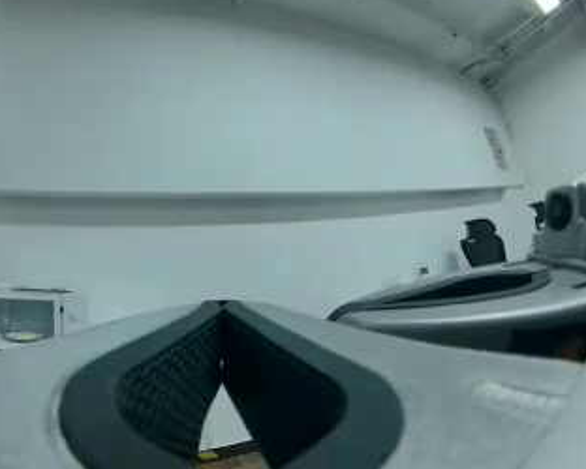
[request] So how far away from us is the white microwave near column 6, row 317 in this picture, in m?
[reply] Looks like 0.917 m.
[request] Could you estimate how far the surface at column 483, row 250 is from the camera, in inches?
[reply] 95.7 in.
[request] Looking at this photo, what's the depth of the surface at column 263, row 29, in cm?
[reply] About 185.1 cm from the camera.
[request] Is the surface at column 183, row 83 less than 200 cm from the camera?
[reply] yes
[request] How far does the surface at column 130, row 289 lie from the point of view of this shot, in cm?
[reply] Around 133.9 cm.
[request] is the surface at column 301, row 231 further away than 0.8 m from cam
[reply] yes
